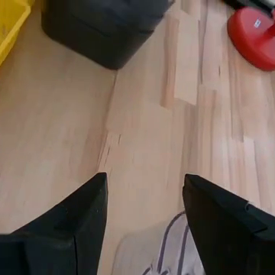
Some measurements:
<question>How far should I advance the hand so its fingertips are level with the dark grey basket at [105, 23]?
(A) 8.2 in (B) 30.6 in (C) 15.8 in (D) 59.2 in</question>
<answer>A</answer>
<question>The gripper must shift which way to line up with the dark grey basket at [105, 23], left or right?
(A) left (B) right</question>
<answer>A</answer>
